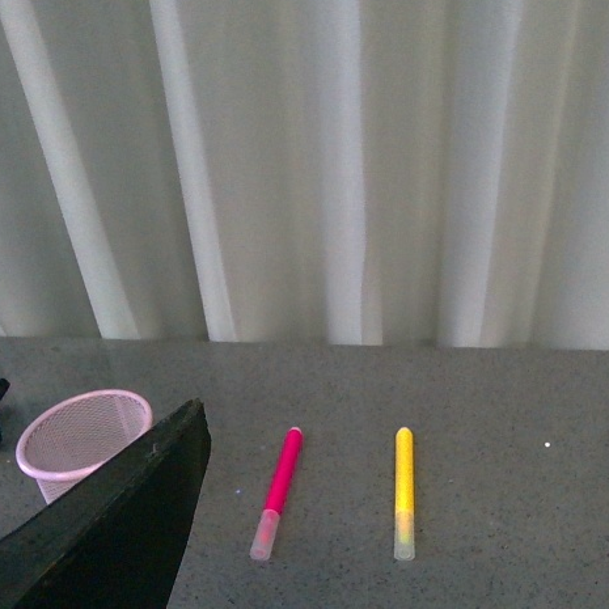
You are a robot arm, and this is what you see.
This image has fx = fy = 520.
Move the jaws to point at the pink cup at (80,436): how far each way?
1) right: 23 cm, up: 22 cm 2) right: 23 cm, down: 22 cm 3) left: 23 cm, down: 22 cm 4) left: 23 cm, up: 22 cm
3)
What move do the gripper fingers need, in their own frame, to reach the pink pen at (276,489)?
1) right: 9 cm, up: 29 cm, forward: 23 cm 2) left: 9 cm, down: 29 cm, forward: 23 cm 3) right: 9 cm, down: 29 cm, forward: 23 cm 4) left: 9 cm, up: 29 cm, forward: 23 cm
2)
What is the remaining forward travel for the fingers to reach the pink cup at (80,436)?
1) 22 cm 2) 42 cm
1)
